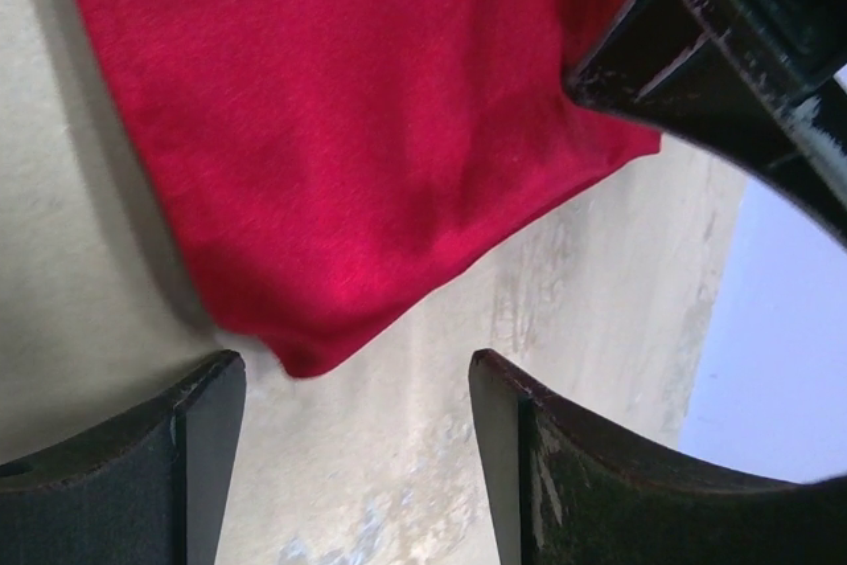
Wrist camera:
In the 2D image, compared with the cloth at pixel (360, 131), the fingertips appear lower.
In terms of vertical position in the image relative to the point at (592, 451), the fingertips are further up.
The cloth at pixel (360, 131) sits 6 cm from the gripper's fingertips.
